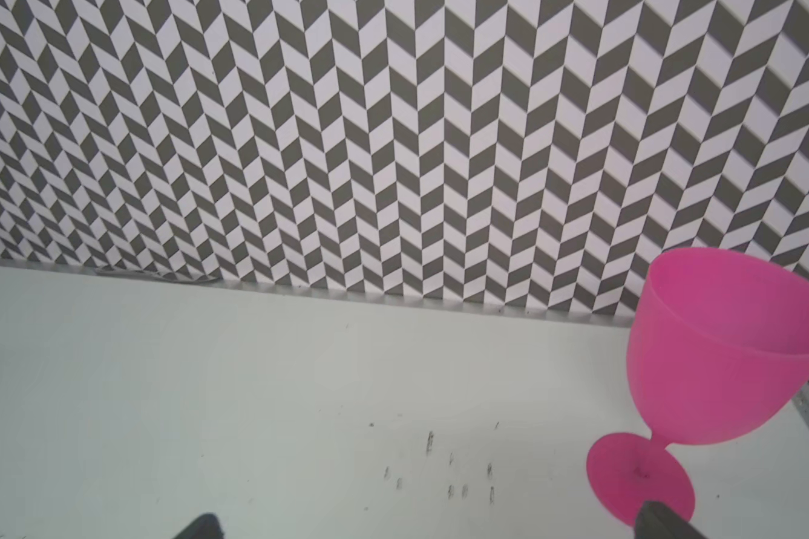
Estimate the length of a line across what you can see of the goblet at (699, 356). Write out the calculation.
Physical size ≈ 18.9 cm
Endpoints: (590, 483), (778, 266)
Size in the image = √((778 − 590)² + (483 − 266)²) = 287 px
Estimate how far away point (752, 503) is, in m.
0.303
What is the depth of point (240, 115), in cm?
40.8
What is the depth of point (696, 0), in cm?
30.5
